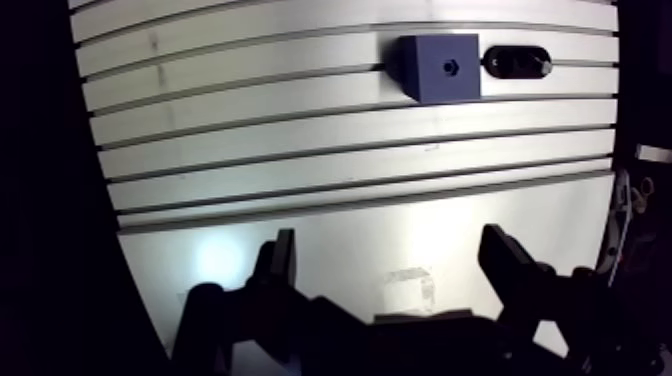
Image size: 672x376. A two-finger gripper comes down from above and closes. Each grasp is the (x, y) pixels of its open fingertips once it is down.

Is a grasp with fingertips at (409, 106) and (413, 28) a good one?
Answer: Yes

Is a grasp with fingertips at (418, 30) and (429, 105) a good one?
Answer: Yes

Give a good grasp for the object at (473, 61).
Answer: [[429, 28], [433, 105]]

